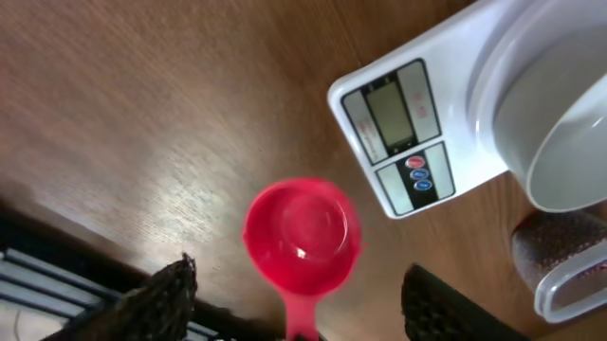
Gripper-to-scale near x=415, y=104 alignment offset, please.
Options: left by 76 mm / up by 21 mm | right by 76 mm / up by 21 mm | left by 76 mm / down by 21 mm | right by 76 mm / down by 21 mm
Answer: right by 76 mm / up by 21 mm
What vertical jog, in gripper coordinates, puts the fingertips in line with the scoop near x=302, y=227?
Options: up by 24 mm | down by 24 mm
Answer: down by 24 mm
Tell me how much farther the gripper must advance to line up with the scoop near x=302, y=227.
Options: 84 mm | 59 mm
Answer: 59 mm
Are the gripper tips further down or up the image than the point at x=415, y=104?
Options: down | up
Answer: down
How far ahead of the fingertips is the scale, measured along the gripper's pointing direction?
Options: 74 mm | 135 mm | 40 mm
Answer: 135 mm
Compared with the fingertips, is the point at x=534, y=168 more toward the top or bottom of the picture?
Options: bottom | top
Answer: top
